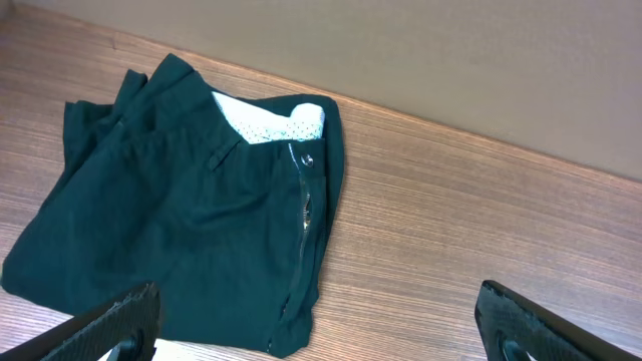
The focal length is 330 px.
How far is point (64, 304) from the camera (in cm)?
25.8
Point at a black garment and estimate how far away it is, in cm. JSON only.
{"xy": [191, 210], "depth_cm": 31.9}
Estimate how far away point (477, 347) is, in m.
0.33
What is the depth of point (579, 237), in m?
0.40
